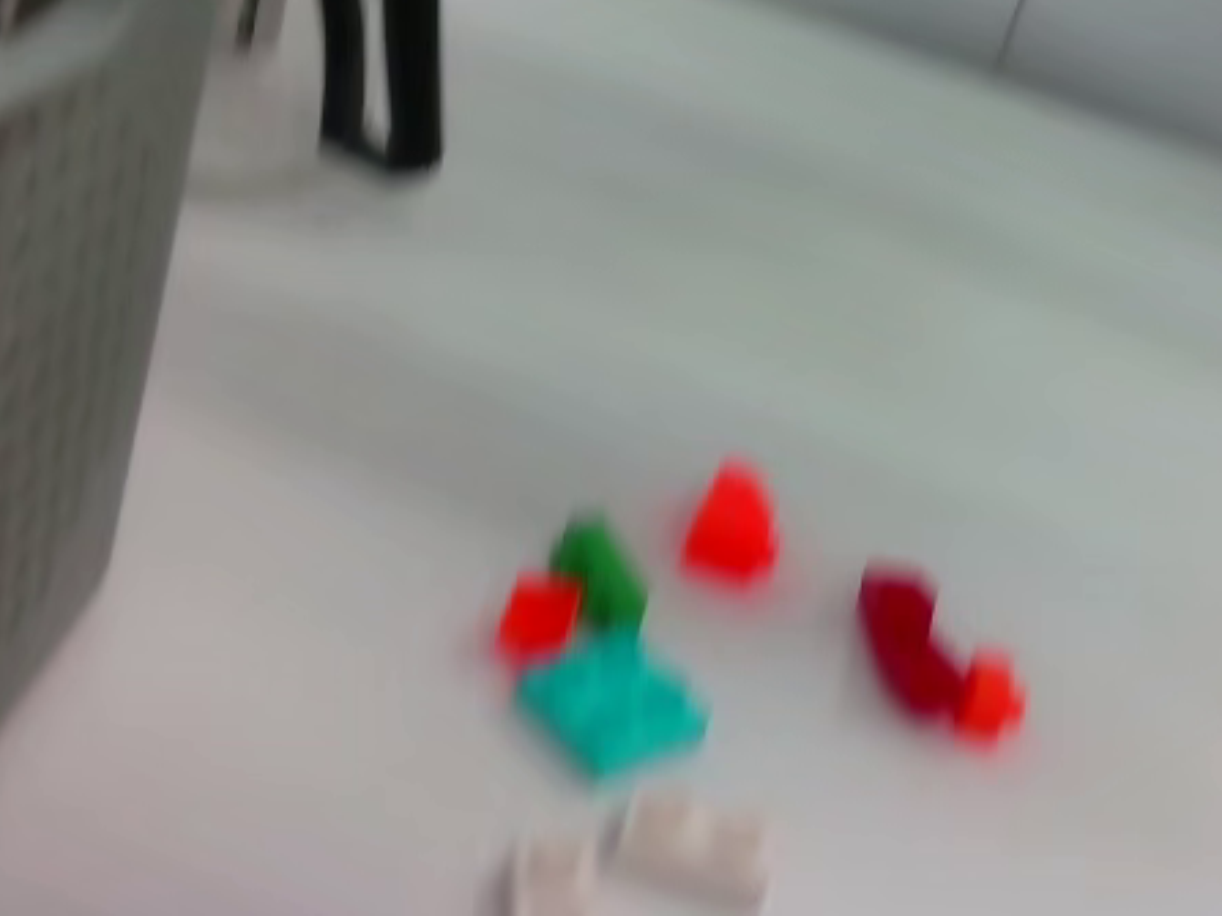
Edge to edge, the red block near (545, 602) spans 16 mm.
